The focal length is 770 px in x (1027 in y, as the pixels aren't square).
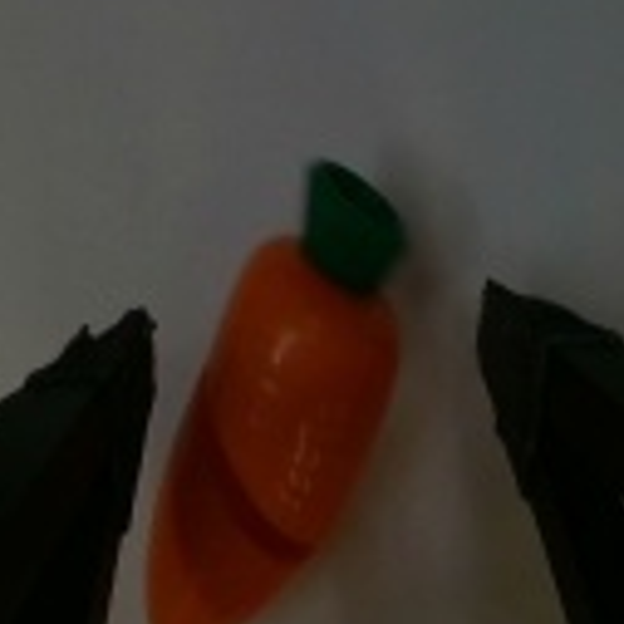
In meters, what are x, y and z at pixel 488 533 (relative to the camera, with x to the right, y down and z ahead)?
(0.037, 0.035, 0.168)

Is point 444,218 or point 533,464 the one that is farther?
point 444,218

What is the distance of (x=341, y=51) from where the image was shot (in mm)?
161

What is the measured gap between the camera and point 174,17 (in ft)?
0.550

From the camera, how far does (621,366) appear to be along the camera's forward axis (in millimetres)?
109

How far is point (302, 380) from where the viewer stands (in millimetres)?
139

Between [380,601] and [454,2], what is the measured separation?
0.098m

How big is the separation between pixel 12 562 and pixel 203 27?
0.108m

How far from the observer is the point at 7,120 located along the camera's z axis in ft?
0.591

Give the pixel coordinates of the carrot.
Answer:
(272, 420)

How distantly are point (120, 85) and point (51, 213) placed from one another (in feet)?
0.095

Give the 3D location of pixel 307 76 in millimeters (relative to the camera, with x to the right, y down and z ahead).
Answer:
(-1, -38, 163)

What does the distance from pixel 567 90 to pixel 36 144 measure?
0.119m

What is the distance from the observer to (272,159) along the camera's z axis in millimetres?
167

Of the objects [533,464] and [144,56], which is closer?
[533,464]

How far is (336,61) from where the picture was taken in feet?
0.528

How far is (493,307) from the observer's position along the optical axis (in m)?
0.140
